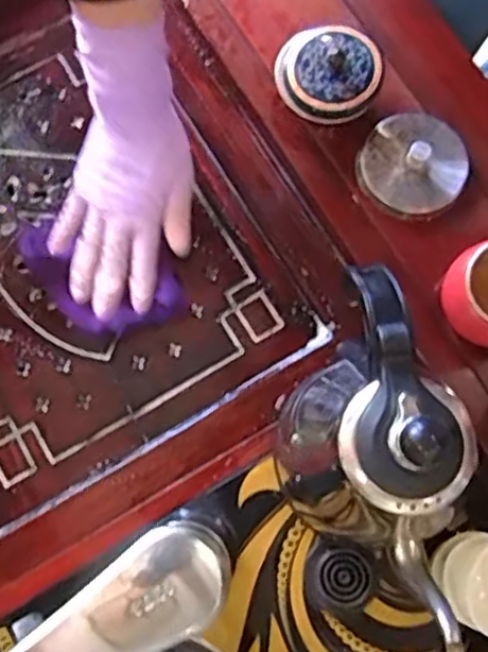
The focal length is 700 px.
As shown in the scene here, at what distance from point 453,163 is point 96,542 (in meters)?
0.39

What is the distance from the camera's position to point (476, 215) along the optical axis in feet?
1.80

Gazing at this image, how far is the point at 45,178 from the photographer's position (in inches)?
23.06

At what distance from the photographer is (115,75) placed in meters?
0.47

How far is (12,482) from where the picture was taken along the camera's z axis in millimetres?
525

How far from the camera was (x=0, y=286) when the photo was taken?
0.56 metres

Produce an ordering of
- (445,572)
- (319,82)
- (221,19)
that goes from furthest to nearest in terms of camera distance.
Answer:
(221,19)
(319,82)
(445,572)

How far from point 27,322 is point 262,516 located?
0.24 m

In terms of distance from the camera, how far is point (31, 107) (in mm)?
599

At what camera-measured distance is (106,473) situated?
52.5 centimetres

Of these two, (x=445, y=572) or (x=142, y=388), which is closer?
(x=445, y=572)

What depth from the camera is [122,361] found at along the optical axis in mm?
551

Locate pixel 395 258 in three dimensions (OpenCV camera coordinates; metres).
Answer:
(0.118, -0.052, 0.547)

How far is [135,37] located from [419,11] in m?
0.28

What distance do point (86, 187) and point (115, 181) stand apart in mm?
25

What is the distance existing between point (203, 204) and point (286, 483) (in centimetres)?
23.4

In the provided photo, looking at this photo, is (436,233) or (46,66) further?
(46,66)

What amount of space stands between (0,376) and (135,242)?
150 mm

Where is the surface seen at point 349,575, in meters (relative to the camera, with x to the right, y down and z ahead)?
(0.075, 0.177, 0.495)

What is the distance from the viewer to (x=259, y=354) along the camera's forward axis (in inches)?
21.67

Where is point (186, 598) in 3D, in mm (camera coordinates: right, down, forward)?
(-33, 153, 389)

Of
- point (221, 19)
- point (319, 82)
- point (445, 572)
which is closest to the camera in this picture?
point (445, 572)
